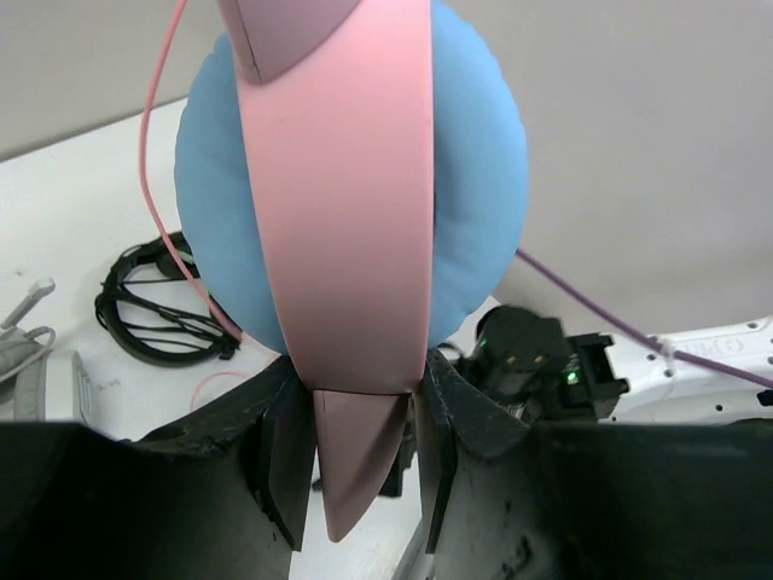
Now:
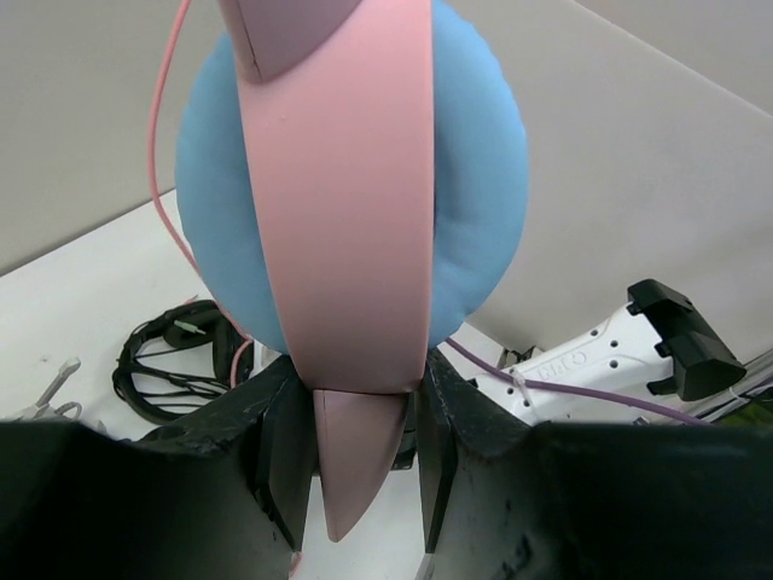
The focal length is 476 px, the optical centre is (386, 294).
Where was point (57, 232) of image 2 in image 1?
[42, 128]
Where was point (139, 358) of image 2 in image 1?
[127, 284]
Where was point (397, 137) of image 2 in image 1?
moved
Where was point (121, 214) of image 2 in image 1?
[119, 118]
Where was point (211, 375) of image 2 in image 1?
[206, 313]
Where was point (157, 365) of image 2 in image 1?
[146, 295]
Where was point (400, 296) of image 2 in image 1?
moved
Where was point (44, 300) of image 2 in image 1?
[22, 205]
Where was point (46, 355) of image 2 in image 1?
[21, 269]
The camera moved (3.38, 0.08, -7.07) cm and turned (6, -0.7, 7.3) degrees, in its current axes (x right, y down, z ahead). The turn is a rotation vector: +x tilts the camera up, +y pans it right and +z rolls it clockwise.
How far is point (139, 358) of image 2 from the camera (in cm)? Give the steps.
In image 1: (127, 284)
Lens distortion: small
Corrected for the turn = (127, 284) rotated by (-6, 0.7, -7.3) degrees = (137, 366)
Parallax in y = 366 - 358 = 8 px, too small to triangulate
Depth by eye ~ 65.1 cm
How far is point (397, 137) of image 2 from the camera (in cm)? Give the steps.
In image 1: it moved, so can't triangulate
Depth by eye ~ 7.4 cm
